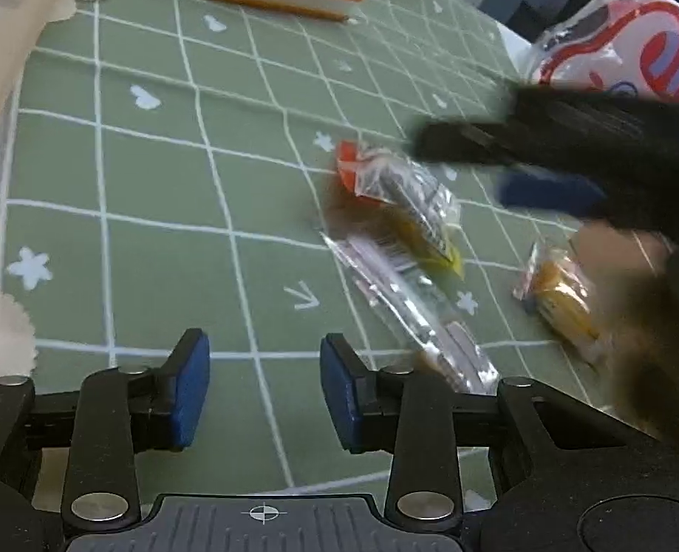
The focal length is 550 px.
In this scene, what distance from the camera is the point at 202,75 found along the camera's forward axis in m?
0.265

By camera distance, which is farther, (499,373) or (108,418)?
(499,373)

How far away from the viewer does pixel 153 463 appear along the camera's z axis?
14.1 cm

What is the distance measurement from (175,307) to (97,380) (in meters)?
0.085

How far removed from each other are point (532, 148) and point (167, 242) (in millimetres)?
125

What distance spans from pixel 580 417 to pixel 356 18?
0.437m

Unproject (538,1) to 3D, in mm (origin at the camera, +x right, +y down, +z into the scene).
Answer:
(1078, -1367, 2480)

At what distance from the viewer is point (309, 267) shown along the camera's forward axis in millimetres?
225

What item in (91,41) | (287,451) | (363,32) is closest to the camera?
(287,451)

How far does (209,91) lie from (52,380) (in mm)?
175

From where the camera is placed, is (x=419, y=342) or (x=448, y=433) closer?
(x=448, y=433)

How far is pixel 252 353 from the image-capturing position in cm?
18.3

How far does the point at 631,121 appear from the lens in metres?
0.128

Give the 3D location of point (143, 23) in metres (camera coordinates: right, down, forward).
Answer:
(-0.105, -0.137, 0.266)

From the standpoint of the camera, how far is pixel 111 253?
172 millimetres

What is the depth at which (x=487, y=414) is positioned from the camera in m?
0.098

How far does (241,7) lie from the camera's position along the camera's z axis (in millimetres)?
341

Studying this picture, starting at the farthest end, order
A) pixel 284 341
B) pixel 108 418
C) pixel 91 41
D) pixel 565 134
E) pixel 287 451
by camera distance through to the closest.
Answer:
pixel 91 41, pixel 284 341, pixel 287 451, pixel 565 134, pixel 108 418

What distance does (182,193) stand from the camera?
0.207 m

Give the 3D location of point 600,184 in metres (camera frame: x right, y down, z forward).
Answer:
(0.076, -0.024, 0.146)

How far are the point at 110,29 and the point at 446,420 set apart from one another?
25.5 cm

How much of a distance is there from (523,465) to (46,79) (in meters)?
0.222

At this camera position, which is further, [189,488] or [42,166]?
[42,166]
